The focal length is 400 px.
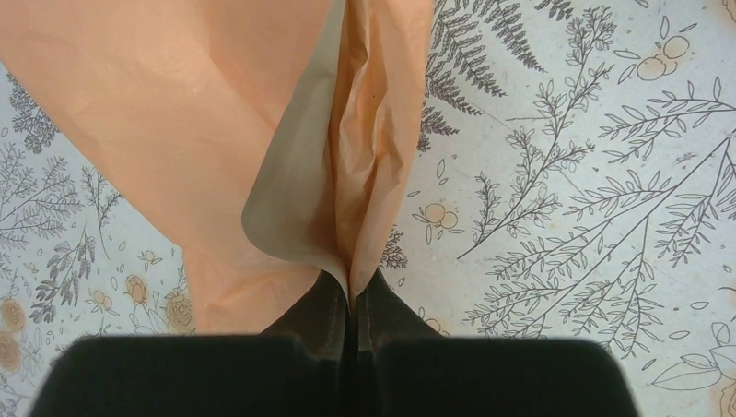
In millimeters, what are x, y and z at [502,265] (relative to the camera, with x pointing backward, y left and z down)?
(-190, -64, 27)

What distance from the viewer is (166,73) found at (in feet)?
0.623

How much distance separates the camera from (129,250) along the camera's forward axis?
261 millimetres

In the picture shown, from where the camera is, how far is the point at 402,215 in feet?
0.658

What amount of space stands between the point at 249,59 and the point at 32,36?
0.333 ft

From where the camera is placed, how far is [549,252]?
0.600 feet

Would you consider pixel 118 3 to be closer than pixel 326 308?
No

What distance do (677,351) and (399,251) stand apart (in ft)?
0.429

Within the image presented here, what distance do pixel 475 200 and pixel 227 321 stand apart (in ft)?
0.514

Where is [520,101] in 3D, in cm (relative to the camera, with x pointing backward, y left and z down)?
(-17.4, -6.7, -4.7)

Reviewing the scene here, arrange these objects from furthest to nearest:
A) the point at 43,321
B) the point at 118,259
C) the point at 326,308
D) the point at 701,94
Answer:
the point at 43,321 → the point at 118,259 → the point at 701,94 → the point at 326,308

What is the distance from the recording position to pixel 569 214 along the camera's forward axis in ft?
0.581

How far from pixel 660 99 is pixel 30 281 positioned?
41.7 centimetres

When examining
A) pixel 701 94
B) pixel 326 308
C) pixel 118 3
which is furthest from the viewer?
pixel 118 3

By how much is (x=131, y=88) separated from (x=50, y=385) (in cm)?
20.0

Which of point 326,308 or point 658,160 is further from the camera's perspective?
point 658,160

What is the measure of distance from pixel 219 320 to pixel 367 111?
0.167m

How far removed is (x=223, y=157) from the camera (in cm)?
19.8

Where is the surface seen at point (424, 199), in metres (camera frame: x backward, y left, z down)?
(-0.195, -0.027, -0.004)

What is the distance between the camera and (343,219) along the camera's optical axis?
0.133 m

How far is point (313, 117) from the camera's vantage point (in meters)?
0.131

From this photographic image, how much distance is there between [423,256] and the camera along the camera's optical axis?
0.661ft

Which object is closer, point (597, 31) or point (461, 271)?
point (597, 31)
